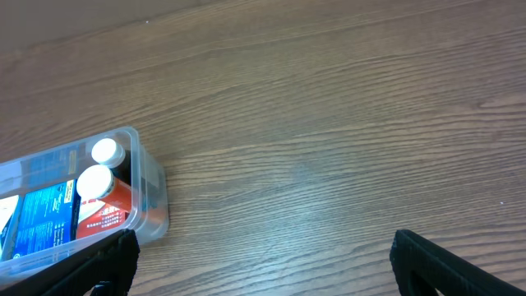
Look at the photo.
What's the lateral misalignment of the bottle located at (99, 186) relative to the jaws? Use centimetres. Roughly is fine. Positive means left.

16

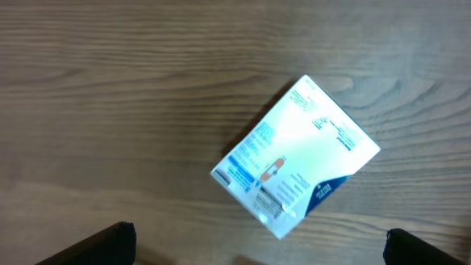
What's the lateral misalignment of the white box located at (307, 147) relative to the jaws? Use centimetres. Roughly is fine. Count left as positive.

-4

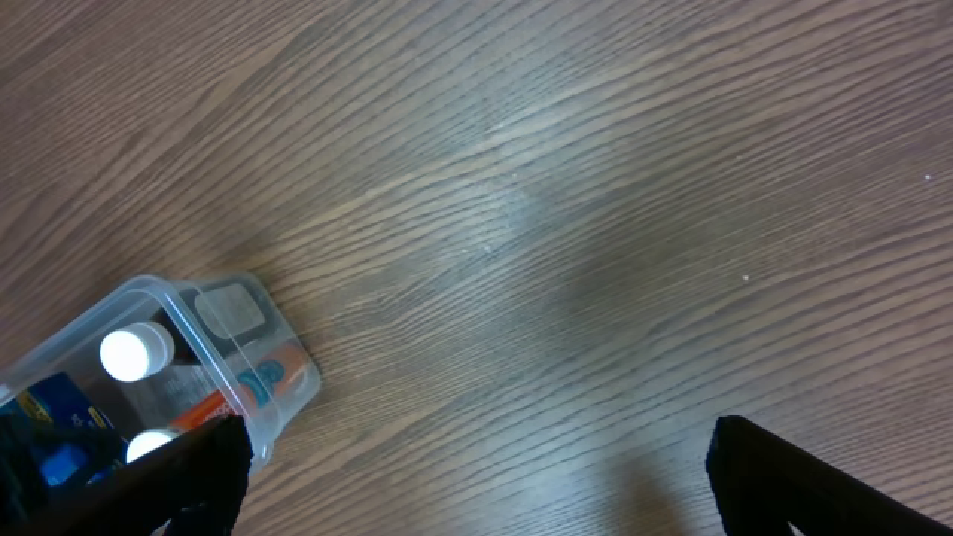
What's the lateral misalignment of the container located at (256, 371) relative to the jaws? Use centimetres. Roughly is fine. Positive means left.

14

